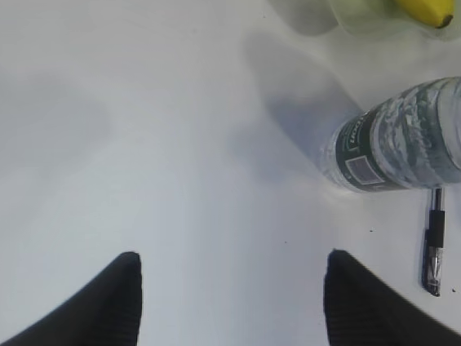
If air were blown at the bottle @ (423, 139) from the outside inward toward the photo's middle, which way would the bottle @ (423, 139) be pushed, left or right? left
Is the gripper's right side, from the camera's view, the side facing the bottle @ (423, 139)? yes
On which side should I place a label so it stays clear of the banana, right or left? left
